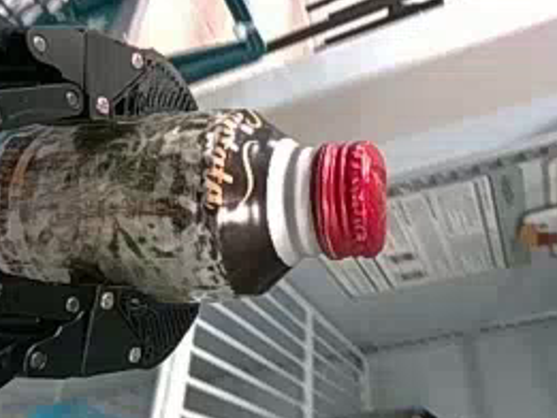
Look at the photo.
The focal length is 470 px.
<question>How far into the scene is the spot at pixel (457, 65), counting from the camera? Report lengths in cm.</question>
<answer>22.7 cm</answer>
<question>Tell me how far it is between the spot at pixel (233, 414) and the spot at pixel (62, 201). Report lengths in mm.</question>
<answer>217 mm</answer>
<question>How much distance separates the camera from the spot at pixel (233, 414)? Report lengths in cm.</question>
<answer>30.5 cm</answer>
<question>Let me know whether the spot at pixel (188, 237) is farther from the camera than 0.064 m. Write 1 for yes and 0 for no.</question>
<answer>1</answer>
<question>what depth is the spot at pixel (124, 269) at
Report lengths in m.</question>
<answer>0.137 m</answer>
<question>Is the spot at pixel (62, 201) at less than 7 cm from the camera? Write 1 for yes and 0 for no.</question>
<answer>0</answer>
